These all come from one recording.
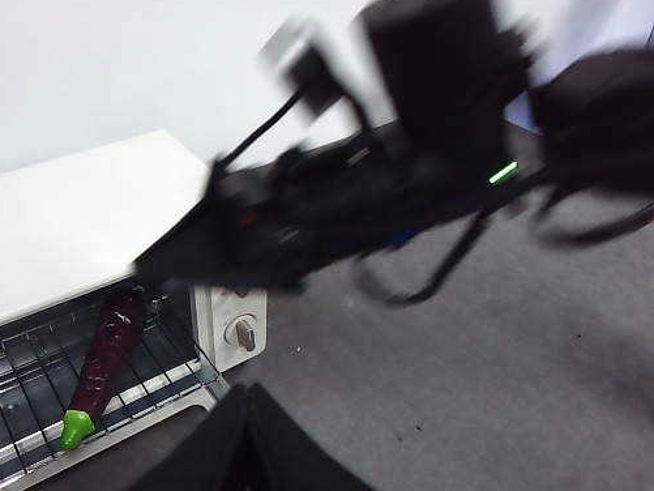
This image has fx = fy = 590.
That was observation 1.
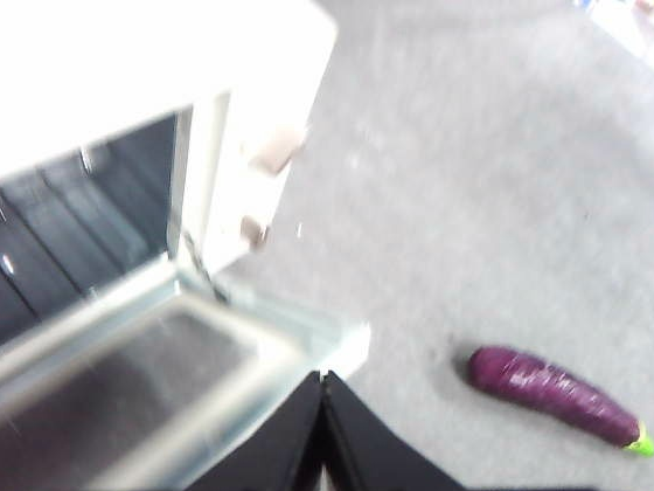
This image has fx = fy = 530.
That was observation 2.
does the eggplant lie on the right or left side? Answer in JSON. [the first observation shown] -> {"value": "left"}
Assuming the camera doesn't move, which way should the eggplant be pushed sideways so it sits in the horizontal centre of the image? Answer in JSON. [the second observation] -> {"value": "left"}
